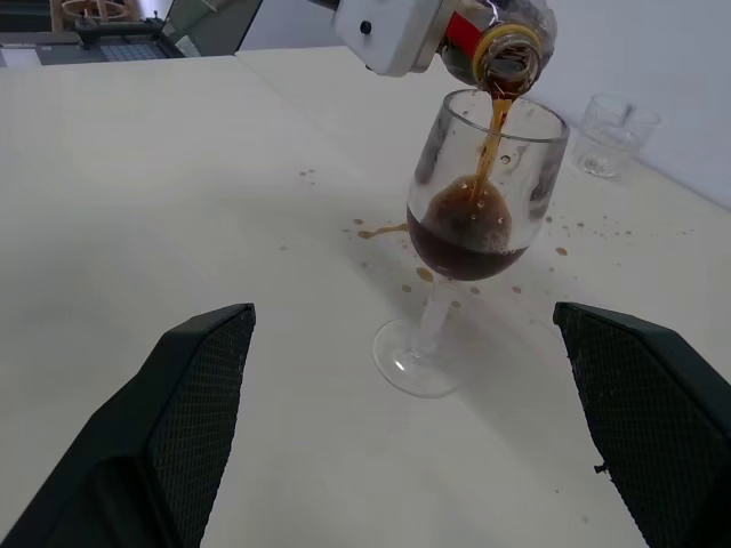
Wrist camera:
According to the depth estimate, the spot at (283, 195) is 42.4 cm from the camera.
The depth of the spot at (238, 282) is 33.5 cm.
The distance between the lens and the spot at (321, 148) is 50.0 cm.
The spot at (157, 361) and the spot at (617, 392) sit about 7.9 cm from each other.
